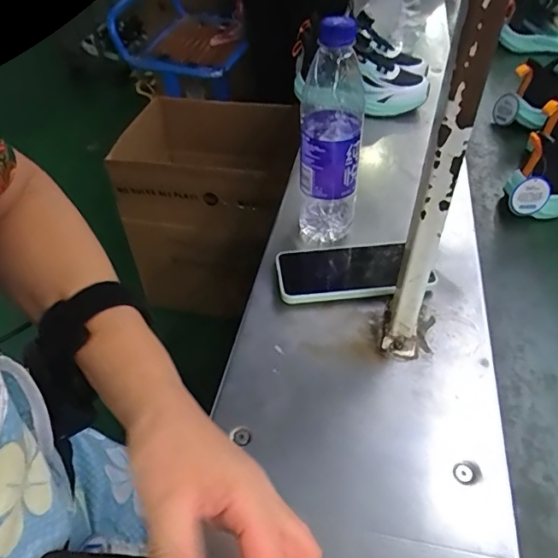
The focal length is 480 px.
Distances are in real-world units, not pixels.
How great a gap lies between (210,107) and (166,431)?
114.3cm

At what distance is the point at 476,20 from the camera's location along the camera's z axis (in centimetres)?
25.6

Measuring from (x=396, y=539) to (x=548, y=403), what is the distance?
0.626ft

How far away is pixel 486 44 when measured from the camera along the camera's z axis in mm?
255

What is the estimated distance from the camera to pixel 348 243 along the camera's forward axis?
1.805ft

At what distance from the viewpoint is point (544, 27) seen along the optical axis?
0.944 meters

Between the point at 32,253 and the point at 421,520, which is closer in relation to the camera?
the point at 32,253

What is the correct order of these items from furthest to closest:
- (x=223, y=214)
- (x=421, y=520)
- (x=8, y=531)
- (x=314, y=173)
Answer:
(x=223, y=214) > (x=314, y=173) > (x=421, y=520) > (x=8, y=531)

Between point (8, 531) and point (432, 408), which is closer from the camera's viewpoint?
point (8, 531)

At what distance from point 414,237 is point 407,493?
0.194 meters

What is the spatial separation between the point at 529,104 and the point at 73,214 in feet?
2.225

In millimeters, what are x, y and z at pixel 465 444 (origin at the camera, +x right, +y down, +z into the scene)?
(148, 132, 378)

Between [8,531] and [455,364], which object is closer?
[8,531]

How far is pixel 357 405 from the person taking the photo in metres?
0.407

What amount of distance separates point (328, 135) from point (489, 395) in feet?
0.972

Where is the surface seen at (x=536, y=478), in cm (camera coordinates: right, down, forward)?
(20.4, 15.8, 37.7)

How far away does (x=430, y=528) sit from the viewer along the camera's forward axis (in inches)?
13.40

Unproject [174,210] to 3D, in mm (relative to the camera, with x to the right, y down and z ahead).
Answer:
(-240, -157, 1101)

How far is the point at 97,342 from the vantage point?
28.3 cm

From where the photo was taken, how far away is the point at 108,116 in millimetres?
2317

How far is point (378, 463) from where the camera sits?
376 millimetres

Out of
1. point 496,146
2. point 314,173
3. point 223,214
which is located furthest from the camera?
point 223,214

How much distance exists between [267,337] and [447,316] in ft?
0.595
